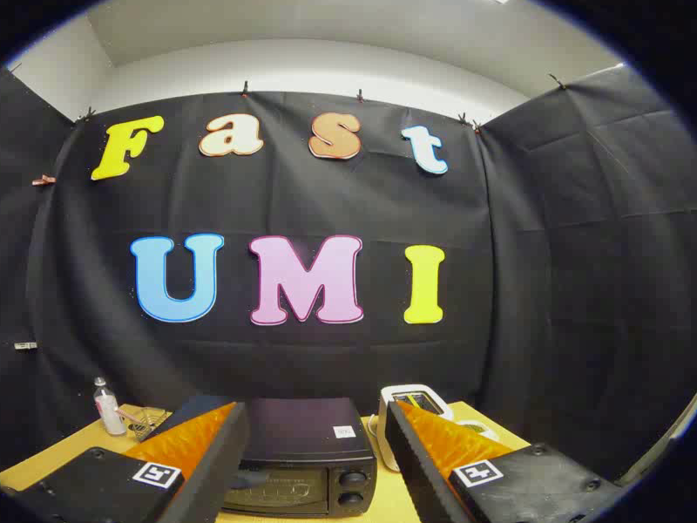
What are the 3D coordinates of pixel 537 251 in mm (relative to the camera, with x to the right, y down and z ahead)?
(778, -69, 988)

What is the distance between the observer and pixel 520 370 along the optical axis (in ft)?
3.04

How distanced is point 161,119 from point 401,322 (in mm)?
1313

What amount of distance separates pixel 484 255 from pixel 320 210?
713 millimetres

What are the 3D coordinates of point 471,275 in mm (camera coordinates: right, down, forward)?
(502, 56, 1083)

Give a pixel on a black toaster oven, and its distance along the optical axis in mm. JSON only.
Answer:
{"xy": [308, 465], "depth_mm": 262}

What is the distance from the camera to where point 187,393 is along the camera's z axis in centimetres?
70.1

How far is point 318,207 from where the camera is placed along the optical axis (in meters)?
0.95

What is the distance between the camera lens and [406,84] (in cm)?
123.2

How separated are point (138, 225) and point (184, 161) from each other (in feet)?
1.01

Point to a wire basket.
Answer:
(146,421)

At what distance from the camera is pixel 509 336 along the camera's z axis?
100.7 centimetres

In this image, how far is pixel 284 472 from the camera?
0.836 feet

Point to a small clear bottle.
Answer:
[107, 409]

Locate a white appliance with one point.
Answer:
(417, 399)

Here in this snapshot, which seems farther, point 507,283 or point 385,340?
point 507,283

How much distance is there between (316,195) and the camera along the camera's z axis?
3.128ft

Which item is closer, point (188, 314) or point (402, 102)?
point (188, 314)

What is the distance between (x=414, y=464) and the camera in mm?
80

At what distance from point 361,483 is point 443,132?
147.4 cm

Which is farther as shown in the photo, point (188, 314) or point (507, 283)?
point (507, 283)
